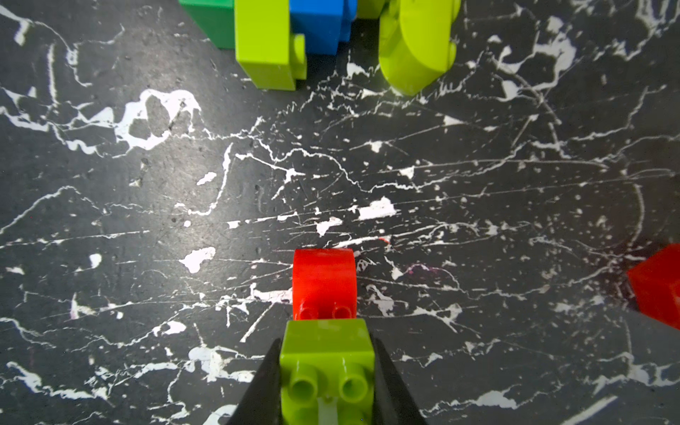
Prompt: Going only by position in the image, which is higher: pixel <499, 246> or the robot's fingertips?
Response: pixel <499, 246>

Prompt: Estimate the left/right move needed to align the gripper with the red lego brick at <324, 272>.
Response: 0.003 m left

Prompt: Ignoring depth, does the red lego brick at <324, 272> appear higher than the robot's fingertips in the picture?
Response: yes

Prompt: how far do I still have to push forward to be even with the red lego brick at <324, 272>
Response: 0.023 m

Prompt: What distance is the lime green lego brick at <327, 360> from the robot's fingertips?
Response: 0.020 m

